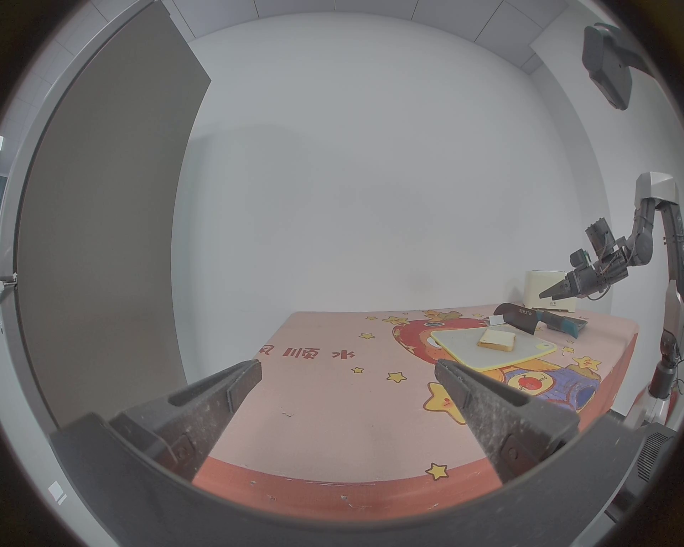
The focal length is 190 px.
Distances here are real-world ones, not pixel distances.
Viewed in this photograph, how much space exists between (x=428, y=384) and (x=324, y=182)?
2.250ft

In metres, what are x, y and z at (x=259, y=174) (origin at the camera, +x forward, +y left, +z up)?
(0.646, 0.324, 0.390)

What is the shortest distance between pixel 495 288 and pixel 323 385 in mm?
868

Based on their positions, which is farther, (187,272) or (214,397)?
(187,272)

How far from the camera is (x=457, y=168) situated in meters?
0.68

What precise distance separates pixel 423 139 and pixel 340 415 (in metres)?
0.97

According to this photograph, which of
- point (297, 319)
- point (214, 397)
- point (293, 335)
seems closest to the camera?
point (214, 397)

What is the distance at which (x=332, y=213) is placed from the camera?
0.66 metres

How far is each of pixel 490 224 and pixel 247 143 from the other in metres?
1.13

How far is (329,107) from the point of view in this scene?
25.48 inches

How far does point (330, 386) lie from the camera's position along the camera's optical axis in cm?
23.9

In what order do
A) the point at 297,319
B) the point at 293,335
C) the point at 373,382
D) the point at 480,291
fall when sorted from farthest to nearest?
the point at 480,291
the point at 297,319
the point at 293,335
the point at 373,382

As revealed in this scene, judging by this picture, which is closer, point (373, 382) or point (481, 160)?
point (373, 382)

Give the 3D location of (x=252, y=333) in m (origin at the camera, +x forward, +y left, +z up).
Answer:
(0.657, 0.344, -0.233)

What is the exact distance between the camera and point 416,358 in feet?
1.03

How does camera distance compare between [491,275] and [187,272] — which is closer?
[187,272]

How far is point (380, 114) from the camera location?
0.66 m

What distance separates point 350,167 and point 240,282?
23.97 inches

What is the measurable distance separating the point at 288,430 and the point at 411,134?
0.99m

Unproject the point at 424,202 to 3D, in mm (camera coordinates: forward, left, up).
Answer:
(675, -329, 282)

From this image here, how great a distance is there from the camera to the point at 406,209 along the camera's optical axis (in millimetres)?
673

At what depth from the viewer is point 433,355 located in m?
0.32

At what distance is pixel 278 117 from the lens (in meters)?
0.64
